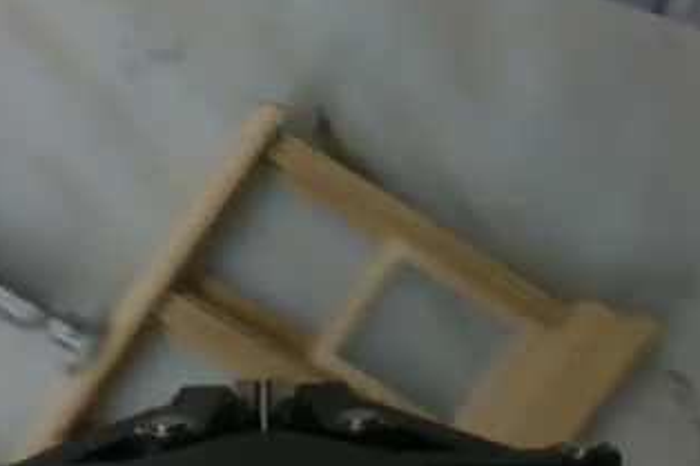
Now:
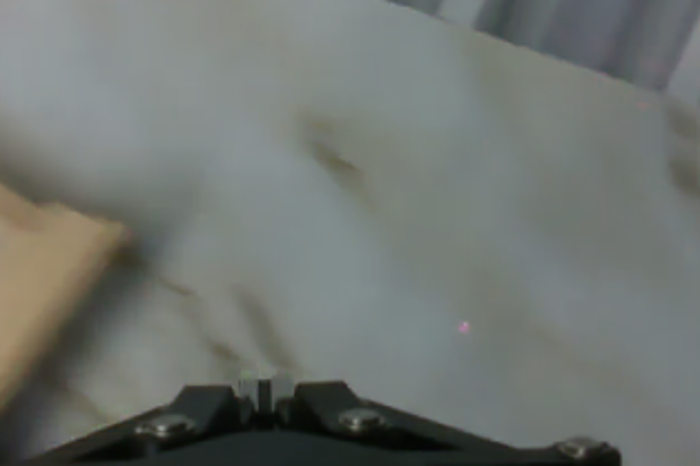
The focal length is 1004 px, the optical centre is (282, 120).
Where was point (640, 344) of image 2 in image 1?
out of view
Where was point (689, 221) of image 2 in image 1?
out of view
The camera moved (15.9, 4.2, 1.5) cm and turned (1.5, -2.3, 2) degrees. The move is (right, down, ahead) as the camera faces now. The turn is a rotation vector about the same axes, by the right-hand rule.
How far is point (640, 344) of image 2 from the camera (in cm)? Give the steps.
In image 1: out of view, so can't triangulate
Depth by eye ≈ 33.3 cm
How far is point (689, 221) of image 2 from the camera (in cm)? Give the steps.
In image 1: out of view, so can't triangulate
Depth by eye ≈ 32.8 cm
